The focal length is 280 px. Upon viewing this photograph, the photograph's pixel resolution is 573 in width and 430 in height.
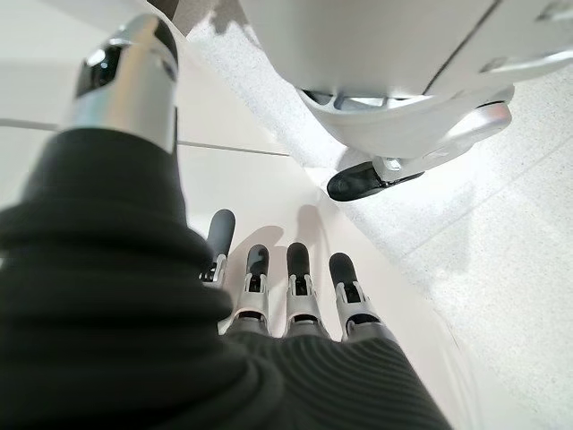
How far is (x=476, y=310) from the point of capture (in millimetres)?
530

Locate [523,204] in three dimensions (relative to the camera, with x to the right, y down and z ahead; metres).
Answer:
(0.442, 0.010, 0.500)

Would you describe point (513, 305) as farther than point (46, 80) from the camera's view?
Yes

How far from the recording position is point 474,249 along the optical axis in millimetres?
525

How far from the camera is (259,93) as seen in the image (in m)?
0.581

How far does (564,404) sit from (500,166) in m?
0.430

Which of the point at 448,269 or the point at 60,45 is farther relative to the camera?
the point at 448,269

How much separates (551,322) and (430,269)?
20.4 cm

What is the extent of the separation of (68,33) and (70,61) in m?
0.047

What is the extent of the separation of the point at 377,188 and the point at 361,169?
4.7 centimetres

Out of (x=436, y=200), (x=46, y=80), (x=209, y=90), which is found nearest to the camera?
(x=46, y=80)

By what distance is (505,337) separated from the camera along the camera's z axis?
51.8 centimetres

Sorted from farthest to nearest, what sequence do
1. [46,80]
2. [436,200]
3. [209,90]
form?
[436,200], [209,90], [46,80]

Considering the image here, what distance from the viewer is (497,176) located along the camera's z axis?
506 millimetres

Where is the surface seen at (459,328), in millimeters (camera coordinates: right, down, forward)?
(358, 242, 538)

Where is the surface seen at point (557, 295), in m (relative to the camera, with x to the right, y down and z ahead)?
(0.499, 0.166, 0.497)

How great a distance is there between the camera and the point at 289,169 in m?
0.423

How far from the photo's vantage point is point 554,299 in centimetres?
49.8

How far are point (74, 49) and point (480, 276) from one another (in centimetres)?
65.9

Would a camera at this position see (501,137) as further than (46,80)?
Yes

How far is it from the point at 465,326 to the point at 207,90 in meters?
0.609

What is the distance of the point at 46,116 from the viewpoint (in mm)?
125

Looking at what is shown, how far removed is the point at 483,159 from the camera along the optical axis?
1.671ft
